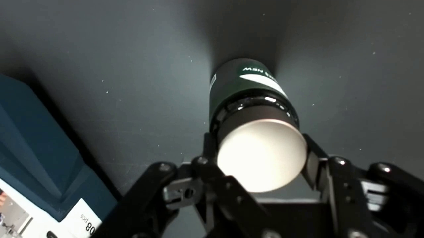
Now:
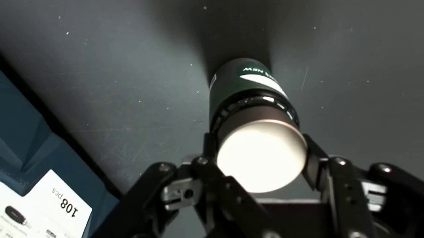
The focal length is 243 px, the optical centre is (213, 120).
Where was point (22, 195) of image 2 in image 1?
[59, 221]
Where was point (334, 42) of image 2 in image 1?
[330, 116]
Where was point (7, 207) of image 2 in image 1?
[48, 232]
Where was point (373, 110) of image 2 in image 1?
hidden
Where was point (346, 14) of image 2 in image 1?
[341, 95]
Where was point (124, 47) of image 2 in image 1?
[150, 105]
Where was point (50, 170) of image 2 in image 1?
[81, 199]
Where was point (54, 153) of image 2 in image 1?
[85, 183]
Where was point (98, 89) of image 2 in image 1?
[126, 133]
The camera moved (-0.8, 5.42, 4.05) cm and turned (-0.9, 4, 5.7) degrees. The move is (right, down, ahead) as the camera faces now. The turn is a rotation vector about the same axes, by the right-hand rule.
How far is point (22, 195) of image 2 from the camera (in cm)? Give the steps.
In image 1: (59, 221)
Lens distortion: small
Without the rotation = (59, 221) rotated by (0.9, -4, -5.7) degrees = (47, 237)
Shift in y = 237 - 195 = 42 px
Pixels from centre = 237 - 120 = 117 px
Depth = (focal length * move down - pixels from centre * move ahead) / shift = (243 * 5.42 - 117 * 4.05) / 42 = (1317.06 - 473.85) / 42 = 843.21 / 42 = 20.1 cm
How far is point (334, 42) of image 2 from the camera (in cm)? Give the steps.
In image 1: (330, 116)
Lens distortion: small
Without the rotation = (330, 116) rotated by (0.9, -4, -5.7) degrees = (309, 102)
Shift in y = 102 - 42 = 60 px
Pixels from centre = 102 - 120 = -18 px
Depth = (focal length * move down - pixels from centre * move ahead) / shift = (243 * 5.42 - (-18) * 4.05) / 60 = (1317.06 - (-72.9)) / 60 = 1389.96 / 60 = 23.2 cm
